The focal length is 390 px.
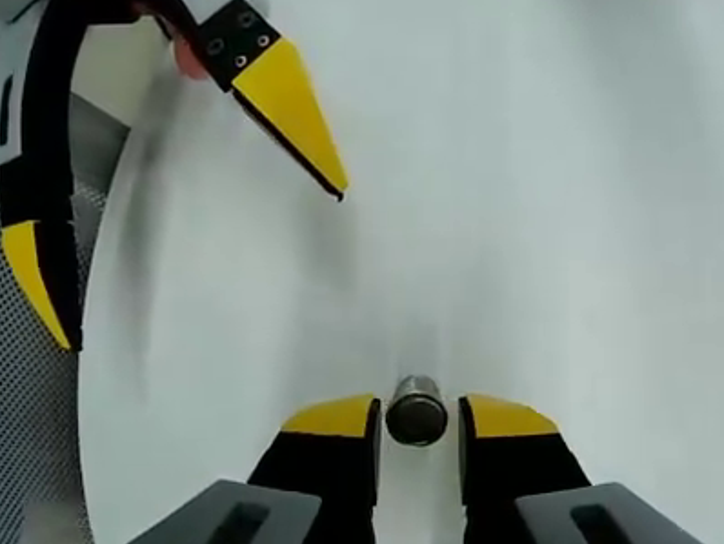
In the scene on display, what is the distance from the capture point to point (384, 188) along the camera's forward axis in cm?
16.6

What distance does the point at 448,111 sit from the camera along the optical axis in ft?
0.561

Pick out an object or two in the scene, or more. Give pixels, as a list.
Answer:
- pin (413, 415)

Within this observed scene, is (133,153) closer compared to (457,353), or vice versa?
(457,353)

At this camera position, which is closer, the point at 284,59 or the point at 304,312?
the point at 284,59

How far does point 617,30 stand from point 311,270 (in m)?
0.242

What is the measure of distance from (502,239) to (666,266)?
0.085 m

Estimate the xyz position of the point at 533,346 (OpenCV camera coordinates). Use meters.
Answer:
(0.068, 0.031, 0.142)

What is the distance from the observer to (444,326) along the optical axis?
0.149 m

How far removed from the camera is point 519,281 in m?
0.149

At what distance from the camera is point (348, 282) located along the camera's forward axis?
0.158m

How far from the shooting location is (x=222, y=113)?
18.8cm

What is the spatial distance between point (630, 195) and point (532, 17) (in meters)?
0.128

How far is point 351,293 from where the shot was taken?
0.157 metres

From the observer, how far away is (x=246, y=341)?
0.517 feet

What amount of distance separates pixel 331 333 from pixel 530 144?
124mm

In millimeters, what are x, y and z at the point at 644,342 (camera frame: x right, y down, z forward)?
(122, 35, 134)

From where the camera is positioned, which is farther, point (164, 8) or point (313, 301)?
point (313, 301)
